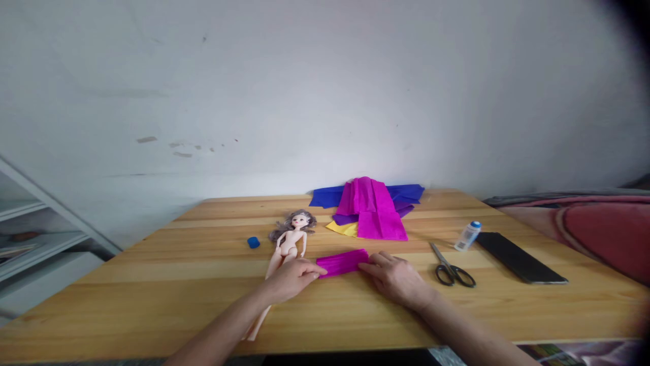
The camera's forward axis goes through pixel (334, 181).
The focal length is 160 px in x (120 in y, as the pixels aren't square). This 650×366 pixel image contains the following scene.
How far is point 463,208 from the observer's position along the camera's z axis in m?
0.625

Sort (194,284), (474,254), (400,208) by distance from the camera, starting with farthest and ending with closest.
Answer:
(400,208) → (474,254) → (194,284)

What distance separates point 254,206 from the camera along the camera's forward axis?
0.670 m

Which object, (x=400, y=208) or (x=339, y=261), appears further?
(x=400, y=208)

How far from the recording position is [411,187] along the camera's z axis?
694 millimetres

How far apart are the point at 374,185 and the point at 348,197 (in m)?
0.135

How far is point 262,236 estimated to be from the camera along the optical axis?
1.613 feet

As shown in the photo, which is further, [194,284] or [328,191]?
[328,191]

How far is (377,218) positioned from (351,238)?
4.87 inches

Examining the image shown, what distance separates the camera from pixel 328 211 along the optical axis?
608 mm

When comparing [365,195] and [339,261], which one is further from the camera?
[365,195]

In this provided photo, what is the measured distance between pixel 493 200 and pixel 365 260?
685 millimetres

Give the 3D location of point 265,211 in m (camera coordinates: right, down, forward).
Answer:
(-0.275, 0.157, 0.639)

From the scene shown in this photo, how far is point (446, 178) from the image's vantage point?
759 mm

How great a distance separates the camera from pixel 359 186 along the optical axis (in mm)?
682

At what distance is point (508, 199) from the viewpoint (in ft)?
2.158

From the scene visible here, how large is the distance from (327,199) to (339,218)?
155 mm

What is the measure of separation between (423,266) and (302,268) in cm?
28.1

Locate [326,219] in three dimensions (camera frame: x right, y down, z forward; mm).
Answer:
(-25, 176, 561)

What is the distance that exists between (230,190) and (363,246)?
2.190ft

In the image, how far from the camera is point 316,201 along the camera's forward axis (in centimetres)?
68.6

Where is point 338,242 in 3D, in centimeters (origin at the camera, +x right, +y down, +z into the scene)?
(1.3, 22.9, 45.4)

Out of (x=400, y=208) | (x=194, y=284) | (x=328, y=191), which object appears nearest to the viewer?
(x=194, y=284)
